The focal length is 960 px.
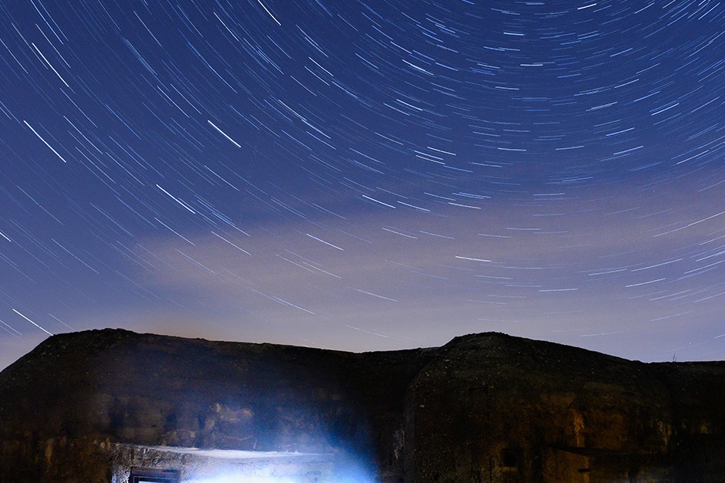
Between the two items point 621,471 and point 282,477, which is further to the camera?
point 282,477

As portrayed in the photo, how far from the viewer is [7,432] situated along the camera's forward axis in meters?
14.9

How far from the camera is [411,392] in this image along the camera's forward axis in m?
15.2

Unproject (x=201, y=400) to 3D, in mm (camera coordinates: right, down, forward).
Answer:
(-2490, 2525, 15361)

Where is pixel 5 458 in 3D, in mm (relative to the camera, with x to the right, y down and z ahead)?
(-5186, 3217, 14718)

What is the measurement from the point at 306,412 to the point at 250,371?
3.75 ft

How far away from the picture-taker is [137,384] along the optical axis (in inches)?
593

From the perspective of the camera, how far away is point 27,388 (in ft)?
49.2

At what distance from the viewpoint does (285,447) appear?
15.7 metres

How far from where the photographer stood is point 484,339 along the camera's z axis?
1516cm

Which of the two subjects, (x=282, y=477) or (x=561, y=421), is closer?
(x=561, y=421)

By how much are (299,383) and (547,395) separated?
169 inches

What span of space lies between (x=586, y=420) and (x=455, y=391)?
6.95ft

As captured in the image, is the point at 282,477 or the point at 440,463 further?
the point at 282,477

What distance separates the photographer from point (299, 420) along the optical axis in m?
15.9

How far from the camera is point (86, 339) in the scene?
15.4 m

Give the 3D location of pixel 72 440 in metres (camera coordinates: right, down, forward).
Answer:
(-4.18, 2.92, 14.51)

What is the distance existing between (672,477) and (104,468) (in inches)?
340

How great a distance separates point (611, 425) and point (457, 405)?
8.40 feet

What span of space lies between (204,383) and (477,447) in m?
4.58

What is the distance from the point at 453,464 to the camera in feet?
45.1
